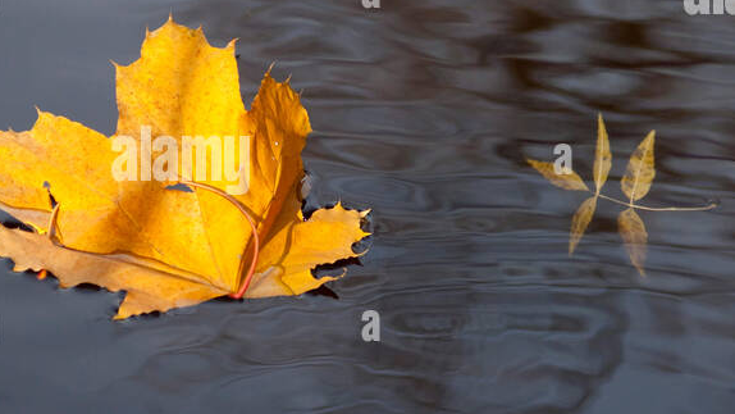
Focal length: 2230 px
### What's the grasp width for the small pale leaf sprig at (629, 187) (inches)? Leave out the unit.
2.4

### How far are the small pale leaf sprig at (629, 187) and the yellow maple leaf at (169, 185) from each other (inches)? Leave out the unit.
8.0

